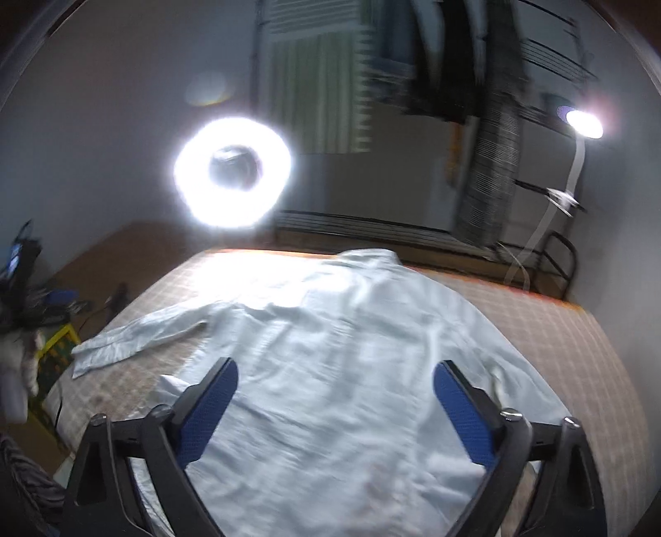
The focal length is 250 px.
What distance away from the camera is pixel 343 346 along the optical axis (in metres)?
0.363

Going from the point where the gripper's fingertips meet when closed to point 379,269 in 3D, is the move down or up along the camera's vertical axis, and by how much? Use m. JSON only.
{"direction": "up", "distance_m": 0.073}

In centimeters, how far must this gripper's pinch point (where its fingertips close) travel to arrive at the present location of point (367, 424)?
17.9

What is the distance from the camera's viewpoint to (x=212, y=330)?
0.400 meters

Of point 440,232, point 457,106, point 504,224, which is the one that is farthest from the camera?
point 440,232

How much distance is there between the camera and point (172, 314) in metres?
0.442

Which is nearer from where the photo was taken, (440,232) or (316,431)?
(316,431)

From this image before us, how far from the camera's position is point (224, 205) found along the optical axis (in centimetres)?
60.8

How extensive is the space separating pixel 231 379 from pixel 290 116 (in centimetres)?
104.0

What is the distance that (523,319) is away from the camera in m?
0.404

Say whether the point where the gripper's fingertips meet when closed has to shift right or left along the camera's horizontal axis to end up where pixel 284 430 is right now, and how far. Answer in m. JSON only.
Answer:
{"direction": "left", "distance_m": 0.054}

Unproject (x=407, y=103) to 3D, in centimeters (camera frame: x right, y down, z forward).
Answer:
(23.1, -56.6, 61.4)

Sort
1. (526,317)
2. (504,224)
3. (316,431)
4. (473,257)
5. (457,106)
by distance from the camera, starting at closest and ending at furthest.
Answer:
1. (316,431)
2. (526,317)
3. (457,106)
4. (504,224)
5. (473,257)

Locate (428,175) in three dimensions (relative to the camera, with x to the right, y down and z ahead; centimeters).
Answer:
(55.0, -64.4, 130.2)

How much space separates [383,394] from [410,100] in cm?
77.6

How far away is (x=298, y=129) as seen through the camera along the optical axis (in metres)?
0.864

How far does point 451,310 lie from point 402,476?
0.313 meters

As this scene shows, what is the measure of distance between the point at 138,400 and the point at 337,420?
0.294 metres

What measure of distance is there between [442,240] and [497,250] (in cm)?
25.1

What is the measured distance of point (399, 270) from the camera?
52.7 centimetres

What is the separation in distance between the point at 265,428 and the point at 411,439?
0.532ft

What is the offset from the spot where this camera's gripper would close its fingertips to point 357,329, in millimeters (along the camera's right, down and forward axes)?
(38, 29, 265)

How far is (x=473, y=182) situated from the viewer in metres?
0.636

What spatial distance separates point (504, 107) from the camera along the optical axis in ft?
1.508

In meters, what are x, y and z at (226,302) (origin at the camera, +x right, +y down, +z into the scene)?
(-0.200, 0.028, 0.450)

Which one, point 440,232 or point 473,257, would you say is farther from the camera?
point 440,232
